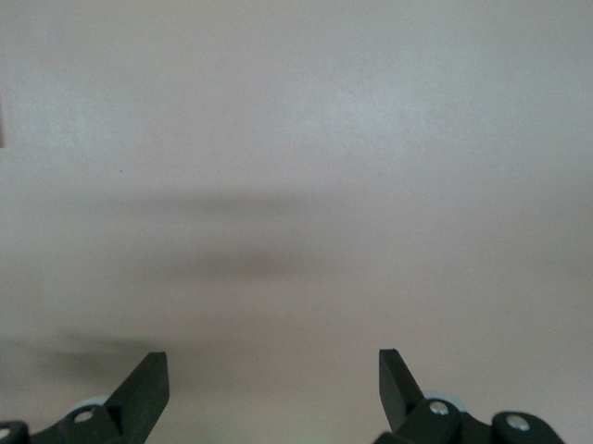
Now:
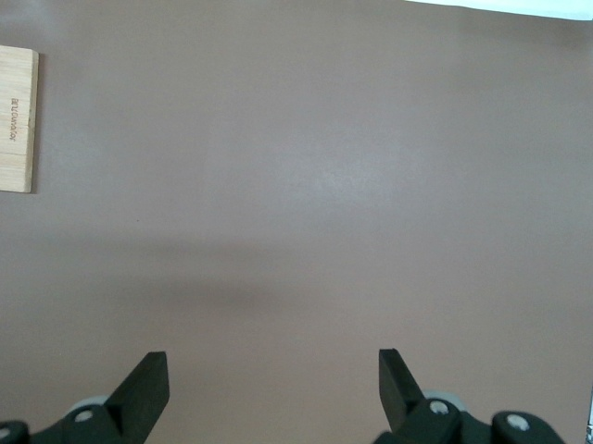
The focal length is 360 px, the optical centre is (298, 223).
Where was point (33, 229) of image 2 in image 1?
[7, 189]
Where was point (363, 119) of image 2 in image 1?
[387, 20]
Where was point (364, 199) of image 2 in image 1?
[391, 127]
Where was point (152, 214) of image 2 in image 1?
[135, 162]
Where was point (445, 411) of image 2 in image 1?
on the gripper
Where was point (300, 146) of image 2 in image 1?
[306, 64]
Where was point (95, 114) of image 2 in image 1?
[54, 43]
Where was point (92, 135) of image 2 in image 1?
[54, 71]
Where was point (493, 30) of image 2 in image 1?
out of view
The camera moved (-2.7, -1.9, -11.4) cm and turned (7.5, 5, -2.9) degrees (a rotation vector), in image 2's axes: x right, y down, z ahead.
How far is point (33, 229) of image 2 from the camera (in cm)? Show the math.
Match in image 1: (7, 189)
Lens distortion: small
Without the rotation = (7, 189) rotated by (-7.5, -5, 2.9) degrees = (-46, 219)
Disparity in x = -46 - 33 = -79 px
Pixels from centre = -46 - 298 = -344 px
Depth = (focal length * move right - pixels from centre * move ahead) / disparity = (360 * (-2.7) - (-344) * (-11.4)) / (-79) = (-972 - 3921.6) / (-79) = -4893.6 / (-79) = 61.9 cm
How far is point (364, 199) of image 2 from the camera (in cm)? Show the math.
Match in image 1: (391, 127)
Lens distortion: small
Without the rotation = (391, 127) rotated by (-7.5, -5, 2.9) degrees = (360, 181)
Disparity in y = 181 - 199 = -18 px
Pixels from centre = 181 - 223 = -42 px
Depth = (focal length * move down - pixels from centre * move ahead) / disparity = (360 * (-1.9) - (-42) * (-11.4)) / (-18) = (-684 - 478.8) / (-18) = -1162.8 / (-18) = 64.6 cm
